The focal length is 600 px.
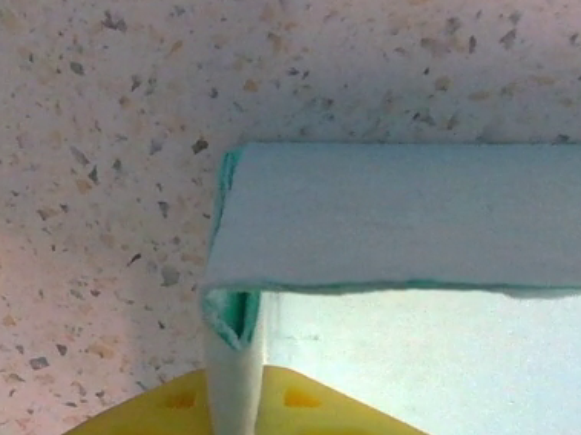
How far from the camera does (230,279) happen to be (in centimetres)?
6.2

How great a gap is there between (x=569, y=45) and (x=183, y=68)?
54mm

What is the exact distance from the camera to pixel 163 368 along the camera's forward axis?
0.122m

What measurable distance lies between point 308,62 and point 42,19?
4.1 cm

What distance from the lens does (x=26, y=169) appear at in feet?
0.330

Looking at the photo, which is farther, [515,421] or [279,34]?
[515,421]

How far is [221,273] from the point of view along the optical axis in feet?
0.207

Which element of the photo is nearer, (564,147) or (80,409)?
(564,147)

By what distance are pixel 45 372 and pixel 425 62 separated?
0.099m

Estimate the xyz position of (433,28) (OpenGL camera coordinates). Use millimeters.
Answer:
(20, 26, -84)

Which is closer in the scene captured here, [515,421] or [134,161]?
[134,161]

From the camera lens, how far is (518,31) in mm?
83

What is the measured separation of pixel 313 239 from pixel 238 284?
0.012 meters

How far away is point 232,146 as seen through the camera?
0.095 m

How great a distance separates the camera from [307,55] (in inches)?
3.42

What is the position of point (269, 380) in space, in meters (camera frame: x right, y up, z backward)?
(-0.003, -0.023, -0.087)

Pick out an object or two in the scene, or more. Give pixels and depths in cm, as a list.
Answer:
- paper box (463, 215): 7.5 cm

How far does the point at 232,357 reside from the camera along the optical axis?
0.067 m
